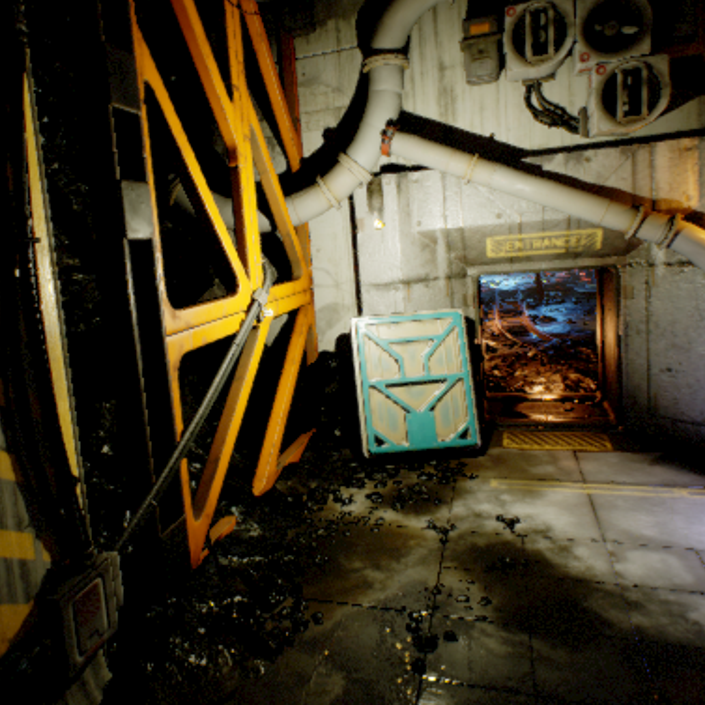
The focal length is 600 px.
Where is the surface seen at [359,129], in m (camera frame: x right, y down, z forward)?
(0.07, -3.16, 8.30)

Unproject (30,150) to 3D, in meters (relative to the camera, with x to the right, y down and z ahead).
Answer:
(-2.08, -1.31, 3.56)

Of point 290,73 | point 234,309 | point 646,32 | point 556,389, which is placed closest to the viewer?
point 234,309

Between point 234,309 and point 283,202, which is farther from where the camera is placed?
point 283,202

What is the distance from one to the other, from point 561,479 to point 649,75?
16.7 feet

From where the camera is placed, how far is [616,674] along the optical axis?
4.58 m

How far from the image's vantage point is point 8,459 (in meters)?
3.40

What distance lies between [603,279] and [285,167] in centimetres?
550

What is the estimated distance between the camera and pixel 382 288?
892 centimetres

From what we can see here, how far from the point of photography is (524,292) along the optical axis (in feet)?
87.4

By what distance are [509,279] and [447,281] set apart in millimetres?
25242

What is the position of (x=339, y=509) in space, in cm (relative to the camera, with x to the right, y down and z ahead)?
(-20, 183, 727)

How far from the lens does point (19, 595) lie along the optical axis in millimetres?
3501

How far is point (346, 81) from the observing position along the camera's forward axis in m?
8.83

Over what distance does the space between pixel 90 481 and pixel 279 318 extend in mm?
4508

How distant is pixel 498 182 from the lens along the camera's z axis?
26.7 ft

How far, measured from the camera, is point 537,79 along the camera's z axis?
325 inches

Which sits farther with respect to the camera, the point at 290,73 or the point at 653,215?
the point at 290,73

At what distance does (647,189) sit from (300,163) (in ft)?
15.6

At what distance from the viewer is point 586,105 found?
8222 mm

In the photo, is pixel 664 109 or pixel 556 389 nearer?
pixel 664 109

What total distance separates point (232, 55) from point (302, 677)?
6329 millimetres

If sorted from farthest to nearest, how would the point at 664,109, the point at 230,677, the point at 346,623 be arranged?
the point at 664,109 > the point at 346,623 > the point at 230,677
